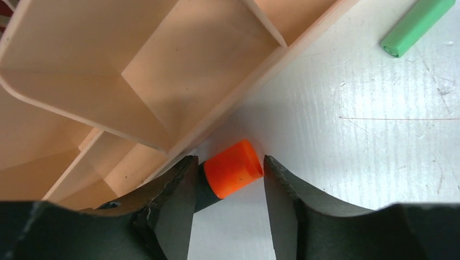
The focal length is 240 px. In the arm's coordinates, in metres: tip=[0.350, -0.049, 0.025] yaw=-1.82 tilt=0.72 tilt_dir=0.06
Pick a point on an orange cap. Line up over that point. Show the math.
Orange cap: at (232, 168)
Where the gripper would land: (231, 161)
Gap right in the picture: about 0.003 m
Gap up in the picture: about -0.001 m
Picture right, in the arm's axes = (cos(yaw), sin(yaw)) = (cos(-1.82), sin(-1.82)) = (-0.247, -0.969)
Picture up, in the arm's axes = (-sin(yaw), cos(yaw)) = (0.969, -0.247)
Move = gap right * picture right + gap up * picture up = 0.003 * (-0.247, -0.969) + (-0.001) * (0.969, -0.247) = (-0.002, -0.003) m
Target = tip + move = (0.350, -0.049) + (-0.002, -0.003) = (0.348, -0.052) m
Distance to move = sqrt((-0.002)^2 + (-0.003)^2) = 0.004 m
Lined up before the move (within 0.02 m)? 0.004 < 0.02, so yes
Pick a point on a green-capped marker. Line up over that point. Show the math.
Green-capped marker: at (400, 43)
Where the gripper would land: (231, 161)
Gap right in the picture: about 0.085 m
Gap up in the picture: about 0.068 m
Picture right, in the arm's axes = (cos(yaw), sin(yaw)) = (cos(-1.82), sin(-1.82)) = (-0.247, -0.969)
Picture up, in the arm's axes = (-sin(yaw), cos(yaw)) = (0.969, -0.247)
Move = gap right * picture right + gap up * picture up = 0.085 * (-0.247, -0.969) + 0.068 * (0.969, -0.247) = (0.045, -0.099) m
Target = tip + move = (0.350, -0.049) + (0.045, -0.099) = (0.395, -0.148) m
Distance to move = sqrt(0.045^2 + (-0.099)^2) = 0.109 m
Lined up before the move (within 0.02 m)? 0.109 >= 0.02, so no
